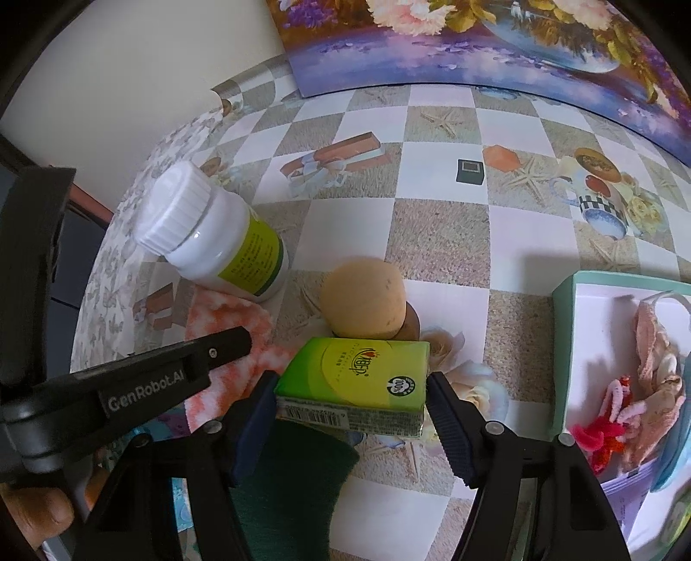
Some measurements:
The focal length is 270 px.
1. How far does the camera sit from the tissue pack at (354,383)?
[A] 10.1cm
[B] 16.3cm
[A]
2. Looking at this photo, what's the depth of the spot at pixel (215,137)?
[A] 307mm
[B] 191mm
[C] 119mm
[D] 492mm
[A]
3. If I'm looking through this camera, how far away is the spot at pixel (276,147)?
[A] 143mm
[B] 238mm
[B]
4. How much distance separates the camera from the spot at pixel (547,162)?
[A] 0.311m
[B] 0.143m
[B]
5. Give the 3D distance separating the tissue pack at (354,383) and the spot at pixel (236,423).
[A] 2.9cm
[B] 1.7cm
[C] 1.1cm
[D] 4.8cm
[D]
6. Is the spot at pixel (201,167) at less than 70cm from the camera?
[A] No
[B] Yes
[B]
